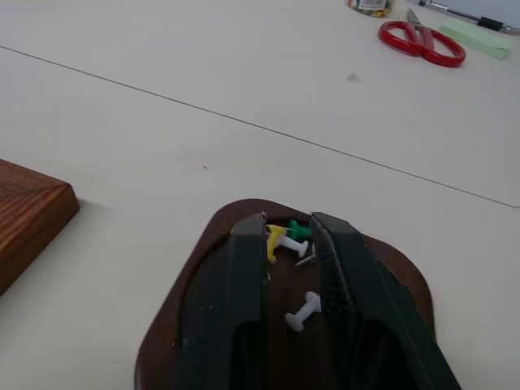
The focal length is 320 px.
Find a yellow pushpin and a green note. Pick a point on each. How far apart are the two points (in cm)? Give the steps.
Yellow pushpin: pixel (277, 231), depth: about 13.5 cm
Green note: pixel (493, 44), depth: about 38.4 cm
Offset in the image plane: about 34.4 cm
Depth offset = 38.4 - 13.5 = 24.9 cm
Distance = sqrt(offset in the image plane^2 + depth offset^2) = sqrt(34.4^2 + 24.9^2) = 42.5 cm
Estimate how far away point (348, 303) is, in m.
0.063
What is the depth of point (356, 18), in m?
0.385
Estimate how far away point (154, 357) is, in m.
0.096
